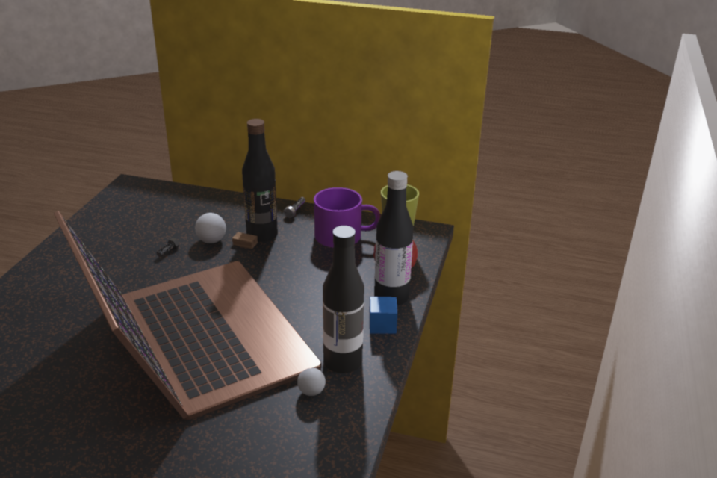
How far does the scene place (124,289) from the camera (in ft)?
4.325

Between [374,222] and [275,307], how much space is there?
11.37 inches

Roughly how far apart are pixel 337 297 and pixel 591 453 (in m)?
0.754

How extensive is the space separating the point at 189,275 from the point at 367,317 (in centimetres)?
32.2

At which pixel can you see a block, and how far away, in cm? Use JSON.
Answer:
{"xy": [383, 315], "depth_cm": 121.0}

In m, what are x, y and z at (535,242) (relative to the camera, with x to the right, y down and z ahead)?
(0.705, 0.013, 3.059)

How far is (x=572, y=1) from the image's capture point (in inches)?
210.94

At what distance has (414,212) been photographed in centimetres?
139.5

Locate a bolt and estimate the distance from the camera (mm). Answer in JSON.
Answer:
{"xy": [169, 246], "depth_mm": 1410}

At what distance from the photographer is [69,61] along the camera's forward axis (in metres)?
4.350

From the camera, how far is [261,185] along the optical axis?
54.70 inches

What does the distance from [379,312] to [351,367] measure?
10.6 cm

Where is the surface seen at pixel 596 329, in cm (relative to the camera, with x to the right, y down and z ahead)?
(80.4, 30.7, 260.0)

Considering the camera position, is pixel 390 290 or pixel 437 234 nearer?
pixel 390 290

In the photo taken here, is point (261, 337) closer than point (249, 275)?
Yes

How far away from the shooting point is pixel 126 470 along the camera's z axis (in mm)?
990

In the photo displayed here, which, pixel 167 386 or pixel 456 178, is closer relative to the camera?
pixel 167 386

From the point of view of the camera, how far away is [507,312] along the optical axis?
105.17 inches

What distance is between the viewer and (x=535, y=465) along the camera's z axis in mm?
2099
